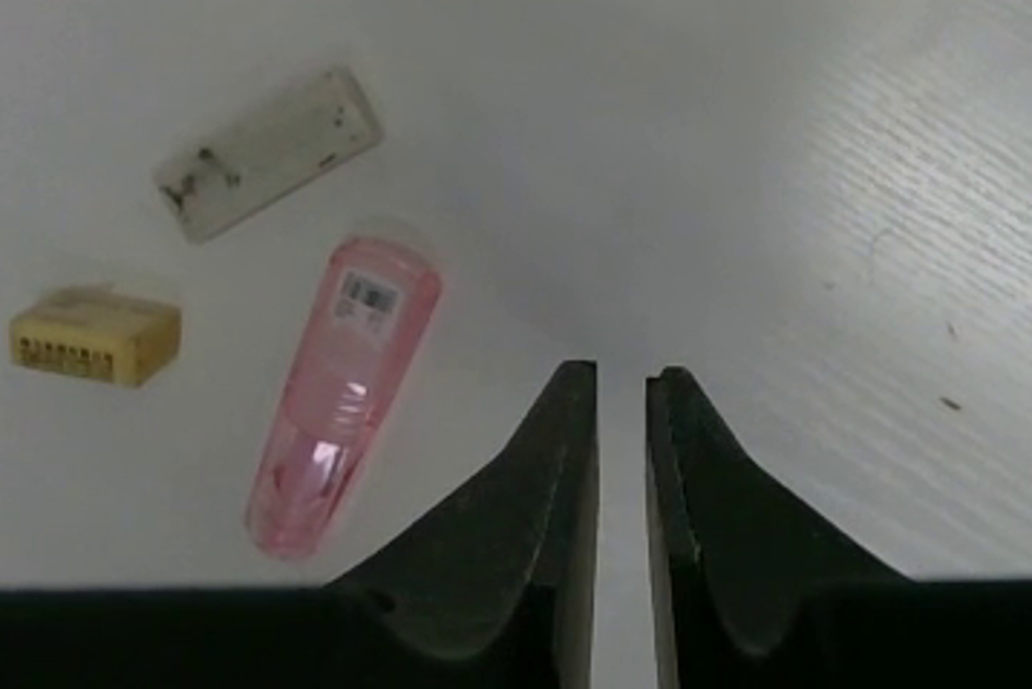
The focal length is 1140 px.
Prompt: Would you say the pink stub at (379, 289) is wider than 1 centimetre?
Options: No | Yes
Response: Yes

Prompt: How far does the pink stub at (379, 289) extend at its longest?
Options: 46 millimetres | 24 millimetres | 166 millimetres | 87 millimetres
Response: 87 millimetres

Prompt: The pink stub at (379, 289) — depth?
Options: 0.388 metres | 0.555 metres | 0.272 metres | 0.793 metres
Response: 0.272 metres

